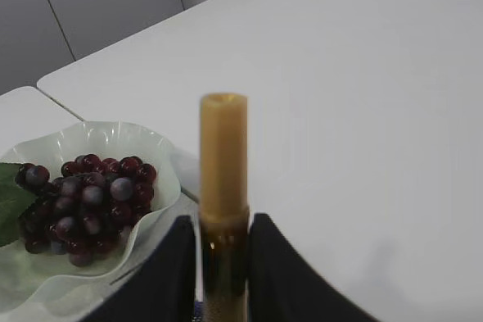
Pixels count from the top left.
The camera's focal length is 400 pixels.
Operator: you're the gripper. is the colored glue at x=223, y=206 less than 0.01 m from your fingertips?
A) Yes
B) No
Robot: B) No
